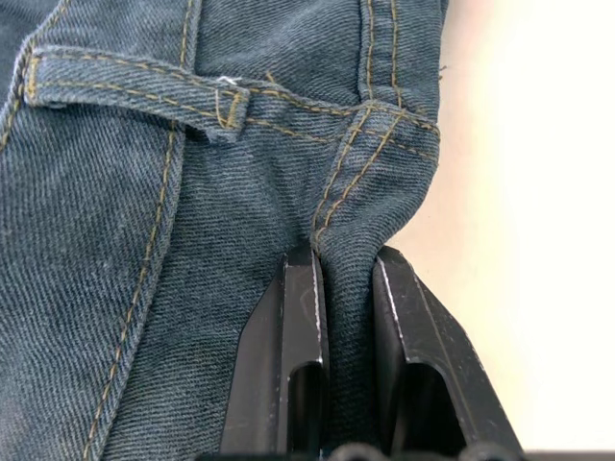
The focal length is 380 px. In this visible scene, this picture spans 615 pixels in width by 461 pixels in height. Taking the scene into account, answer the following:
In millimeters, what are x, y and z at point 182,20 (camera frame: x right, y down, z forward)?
(-32, -53, 96)

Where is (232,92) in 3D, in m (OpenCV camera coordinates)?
(-0.018, -0.033, 0.090)

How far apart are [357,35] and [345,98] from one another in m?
0.02

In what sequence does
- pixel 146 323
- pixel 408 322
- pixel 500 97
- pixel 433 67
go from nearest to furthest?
pixel 408 322 → pixel 146 323 → pixel 433 67 → pixel 500 97

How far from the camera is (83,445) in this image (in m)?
0.07

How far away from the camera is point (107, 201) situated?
0.09m

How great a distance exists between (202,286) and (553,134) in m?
0.13

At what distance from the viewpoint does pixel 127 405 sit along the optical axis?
79 millimetres

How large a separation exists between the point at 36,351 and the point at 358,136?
0.279ft

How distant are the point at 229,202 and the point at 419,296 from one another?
0.05m

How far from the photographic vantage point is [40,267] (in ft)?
0.26

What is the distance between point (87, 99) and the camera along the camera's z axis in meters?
0.09

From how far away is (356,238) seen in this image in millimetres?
83

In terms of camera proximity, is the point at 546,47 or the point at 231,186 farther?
the point at 546,47

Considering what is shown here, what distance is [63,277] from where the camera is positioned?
80 mm

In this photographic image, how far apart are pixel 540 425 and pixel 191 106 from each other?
123 mm

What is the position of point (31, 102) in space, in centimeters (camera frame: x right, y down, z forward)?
(-6.2, -2.8, 8.4)

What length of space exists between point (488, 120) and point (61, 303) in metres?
0.14

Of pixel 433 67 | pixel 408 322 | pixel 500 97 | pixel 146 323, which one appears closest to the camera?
pixel 408 322

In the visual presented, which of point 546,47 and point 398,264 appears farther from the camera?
point 546,47

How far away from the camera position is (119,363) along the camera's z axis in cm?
8.0

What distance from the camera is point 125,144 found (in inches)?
3.47

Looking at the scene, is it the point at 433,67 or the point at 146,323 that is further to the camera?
the point at 433,67
